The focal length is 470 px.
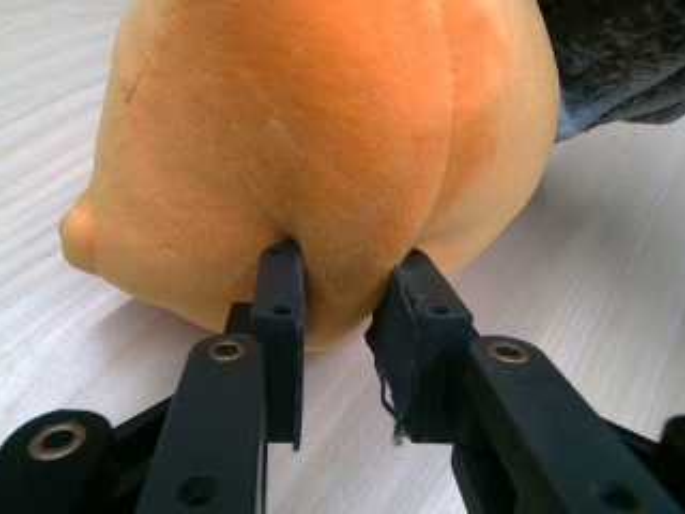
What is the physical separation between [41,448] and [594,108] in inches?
7.48

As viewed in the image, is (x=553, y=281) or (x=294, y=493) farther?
(x=553, y=281)

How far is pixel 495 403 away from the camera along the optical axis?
0.063 meters

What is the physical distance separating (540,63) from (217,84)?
76 mm

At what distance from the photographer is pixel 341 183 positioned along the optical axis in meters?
0.084

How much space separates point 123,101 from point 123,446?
0.213 ft

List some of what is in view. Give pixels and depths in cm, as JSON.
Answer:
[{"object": "orange plush", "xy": [317, 129], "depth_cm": 9.6}]

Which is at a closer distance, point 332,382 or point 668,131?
point 332,382

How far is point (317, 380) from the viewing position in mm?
151

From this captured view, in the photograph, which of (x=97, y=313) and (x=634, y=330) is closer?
(x=97, y=313)

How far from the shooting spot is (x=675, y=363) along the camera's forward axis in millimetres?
194

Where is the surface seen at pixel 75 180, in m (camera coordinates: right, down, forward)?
(-0.104, -0.030, 0.172)

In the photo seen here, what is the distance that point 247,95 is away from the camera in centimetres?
9.7

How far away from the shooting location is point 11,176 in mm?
165

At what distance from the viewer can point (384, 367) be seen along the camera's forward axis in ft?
0.308

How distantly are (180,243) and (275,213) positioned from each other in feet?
0.072

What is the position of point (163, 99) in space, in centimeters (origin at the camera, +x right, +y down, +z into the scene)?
(-3.9, -3.4, 9.7)

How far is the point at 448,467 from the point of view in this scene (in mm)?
146
